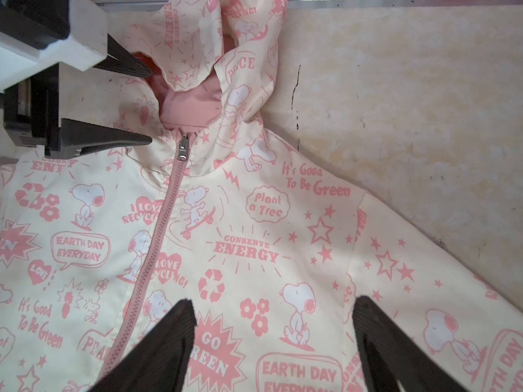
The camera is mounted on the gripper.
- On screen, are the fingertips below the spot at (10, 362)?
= no
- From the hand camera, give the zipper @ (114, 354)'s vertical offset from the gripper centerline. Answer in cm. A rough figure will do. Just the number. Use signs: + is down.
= +14
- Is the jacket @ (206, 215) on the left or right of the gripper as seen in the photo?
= left
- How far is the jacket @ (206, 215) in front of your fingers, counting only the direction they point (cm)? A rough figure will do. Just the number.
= 15
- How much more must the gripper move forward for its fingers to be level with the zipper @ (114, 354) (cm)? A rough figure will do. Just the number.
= 6
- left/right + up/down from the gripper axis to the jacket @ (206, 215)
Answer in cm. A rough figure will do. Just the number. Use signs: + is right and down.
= [-7, +5]
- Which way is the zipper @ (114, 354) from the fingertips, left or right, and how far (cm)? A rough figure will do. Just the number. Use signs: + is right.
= -16
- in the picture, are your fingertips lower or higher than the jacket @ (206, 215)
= lower
